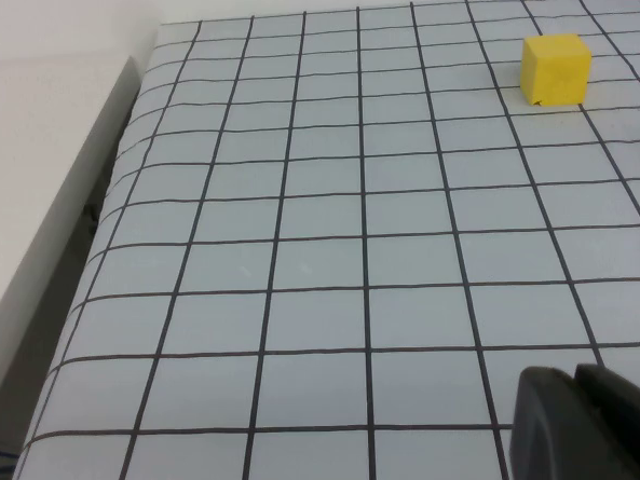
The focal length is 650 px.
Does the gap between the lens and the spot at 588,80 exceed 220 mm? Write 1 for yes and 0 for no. 1
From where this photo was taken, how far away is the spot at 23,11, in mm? 580 mm
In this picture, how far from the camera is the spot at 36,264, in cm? 38.1 cm
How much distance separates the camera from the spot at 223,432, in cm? 26.1 cm
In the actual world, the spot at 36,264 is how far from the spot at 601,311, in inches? 11.9 in
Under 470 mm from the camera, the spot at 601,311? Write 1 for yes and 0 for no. 1
